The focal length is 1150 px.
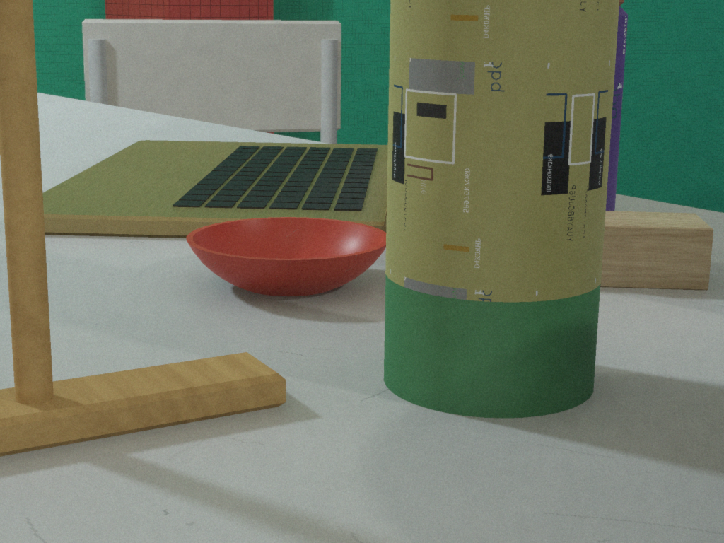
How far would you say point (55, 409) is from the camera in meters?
0.351

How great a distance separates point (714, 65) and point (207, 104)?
8.991ft

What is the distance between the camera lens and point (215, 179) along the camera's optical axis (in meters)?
0.765

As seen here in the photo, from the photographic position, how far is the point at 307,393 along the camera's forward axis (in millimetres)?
402

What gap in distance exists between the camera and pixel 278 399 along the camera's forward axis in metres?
0.386

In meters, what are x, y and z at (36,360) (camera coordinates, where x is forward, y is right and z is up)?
(0.351, -0.100, -0.027)

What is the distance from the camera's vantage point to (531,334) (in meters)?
0.375

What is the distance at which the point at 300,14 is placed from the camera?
3.657m

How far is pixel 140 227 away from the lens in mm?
644

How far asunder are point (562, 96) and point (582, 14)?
0.084ft

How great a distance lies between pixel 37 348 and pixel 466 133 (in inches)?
5.84

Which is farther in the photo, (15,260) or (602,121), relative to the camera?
(602,121)

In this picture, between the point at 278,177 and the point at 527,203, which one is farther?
the point at 278,177

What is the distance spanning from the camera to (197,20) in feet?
6.075

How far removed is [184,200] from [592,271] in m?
0.357

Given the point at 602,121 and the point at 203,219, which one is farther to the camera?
the point at 203,219

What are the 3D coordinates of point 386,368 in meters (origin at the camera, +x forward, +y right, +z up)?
(0.409, 0.009, -0.034)
